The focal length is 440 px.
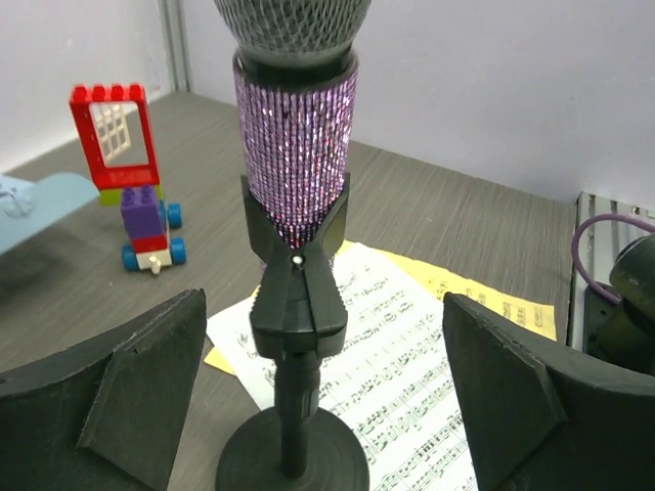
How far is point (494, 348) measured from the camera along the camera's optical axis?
0.338 feet

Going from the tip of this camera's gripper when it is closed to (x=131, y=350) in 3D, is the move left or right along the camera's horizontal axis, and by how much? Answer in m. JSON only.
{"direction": "left", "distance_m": 0.040}

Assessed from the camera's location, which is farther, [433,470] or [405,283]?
[405,283]

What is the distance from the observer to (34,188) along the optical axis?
360 millimetres

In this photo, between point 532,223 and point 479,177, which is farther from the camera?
point 479,177

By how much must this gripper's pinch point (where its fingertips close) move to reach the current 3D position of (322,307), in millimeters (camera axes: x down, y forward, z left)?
(4, 17, 1)

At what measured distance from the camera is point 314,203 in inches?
6.91

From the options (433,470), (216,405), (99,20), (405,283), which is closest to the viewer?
(433,470)

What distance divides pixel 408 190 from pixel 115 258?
1.253 ft

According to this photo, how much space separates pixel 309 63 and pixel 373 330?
32.7 cm

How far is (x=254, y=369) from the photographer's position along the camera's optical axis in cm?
38.5

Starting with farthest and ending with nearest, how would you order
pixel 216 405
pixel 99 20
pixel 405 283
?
pixel 99 20, pixel 405 283, pixel 216 405

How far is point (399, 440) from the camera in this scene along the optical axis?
0.344 meters

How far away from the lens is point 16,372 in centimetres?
8.1

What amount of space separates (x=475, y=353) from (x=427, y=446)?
0.263 meters

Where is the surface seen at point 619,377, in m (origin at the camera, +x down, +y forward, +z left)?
(0.023, 0.075, -0.051)

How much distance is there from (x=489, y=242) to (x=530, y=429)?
489 mm

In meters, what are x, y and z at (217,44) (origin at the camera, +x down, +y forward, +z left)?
(-0.350, 0.770, 0.191)

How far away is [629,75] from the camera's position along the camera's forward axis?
54.7 cm

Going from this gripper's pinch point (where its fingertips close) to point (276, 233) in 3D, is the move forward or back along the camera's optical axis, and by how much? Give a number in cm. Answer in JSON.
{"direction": "forward", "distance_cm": 3.4}

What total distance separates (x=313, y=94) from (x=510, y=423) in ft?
0.350

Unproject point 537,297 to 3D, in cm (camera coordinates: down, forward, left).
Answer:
(5.6, 47.9, -23.0)

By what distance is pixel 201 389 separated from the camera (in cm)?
36.8

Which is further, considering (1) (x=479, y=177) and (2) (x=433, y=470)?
(1) (x=479, y=177)

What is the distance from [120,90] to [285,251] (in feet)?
1.080

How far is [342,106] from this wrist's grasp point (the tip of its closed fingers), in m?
0.067

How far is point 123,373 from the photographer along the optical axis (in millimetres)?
90
